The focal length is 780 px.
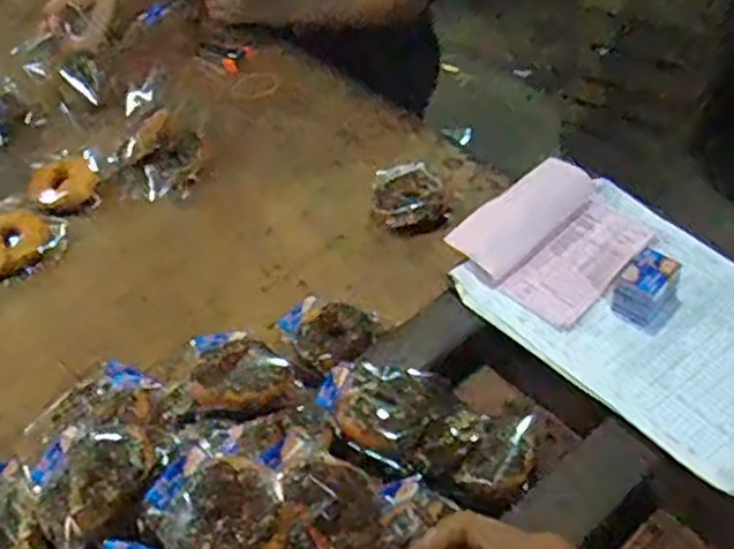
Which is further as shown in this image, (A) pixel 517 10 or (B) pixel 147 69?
(A) pixel 517 10

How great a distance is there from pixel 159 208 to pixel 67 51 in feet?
0.982

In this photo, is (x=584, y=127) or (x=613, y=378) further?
(x=584, y=127)

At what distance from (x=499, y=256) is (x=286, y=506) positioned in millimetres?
336

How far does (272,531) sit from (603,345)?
34.4cm

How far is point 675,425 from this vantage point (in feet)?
2.055

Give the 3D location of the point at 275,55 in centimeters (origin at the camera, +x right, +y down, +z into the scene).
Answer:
(-13.1, -31.2, 111.0)

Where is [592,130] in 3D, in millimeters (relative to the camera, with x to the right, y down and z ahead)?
(637, -406, 2196)

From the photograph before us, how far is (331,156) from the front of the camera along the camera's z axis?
0.976m

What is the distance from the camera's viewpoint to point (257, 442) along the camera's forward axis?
624 mm

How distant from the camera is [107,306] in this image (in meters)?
0.850

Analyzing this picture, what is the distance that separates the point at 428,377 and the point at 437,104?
5.783ft

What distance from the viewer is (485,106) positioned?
7.468 feet

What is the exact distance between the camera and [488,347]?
765 mm

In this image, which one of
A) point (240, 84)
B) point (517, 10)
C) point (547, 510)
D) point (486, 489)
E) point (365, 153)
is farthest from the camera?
point (517, 10)

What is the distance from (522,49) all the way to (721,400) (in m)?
1.775

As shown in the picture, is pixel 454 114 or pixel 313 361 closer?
pixel 313 361

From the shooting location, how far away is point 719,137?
2.016m

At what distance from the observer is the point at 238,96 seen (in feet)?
3.467

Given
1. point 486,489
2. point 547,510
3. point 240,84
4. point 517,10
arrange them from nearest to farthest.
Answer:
point 486,489
point 547,510
point 240,84
point 517,10

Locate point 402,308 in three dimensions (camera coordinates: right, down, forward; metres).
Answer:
(0.036, 0.035, 0.792)

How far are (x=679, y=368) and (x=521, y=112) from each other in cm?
170.9

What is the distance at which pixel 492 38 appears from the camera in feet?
7.428
